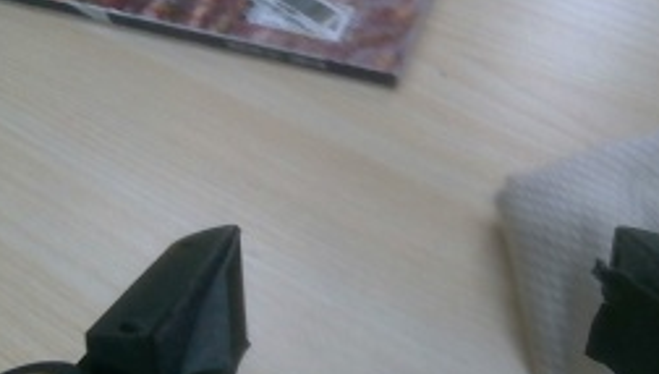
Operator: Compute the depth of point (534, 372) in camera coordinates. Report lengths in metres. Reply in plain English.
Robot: From where the picture was taken, point (534, 372) is about 0.140 metres away.
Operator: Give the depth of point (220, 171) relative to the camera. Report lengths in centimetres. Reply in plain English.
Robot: From the lens, point (220, 171) is about 18.0 centimetres away.
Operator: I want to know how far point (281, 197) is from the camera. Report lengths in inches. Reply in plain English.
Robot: Measured from the camera, point (281, 197) is 6.9 inches away.
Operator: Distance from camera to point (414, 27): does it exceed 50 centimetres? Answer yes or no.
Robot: No.
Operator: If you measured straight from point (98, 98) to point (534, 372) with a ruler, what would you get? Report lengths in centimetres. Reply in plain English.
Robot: The segment joining point (98, 98) and point (534, 372) has a length of 16.0 centimetres.
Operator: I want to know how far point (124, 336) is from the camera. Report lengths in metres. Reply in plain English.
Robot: The distance from the camera to point (124, 336) is 0.064 metres.
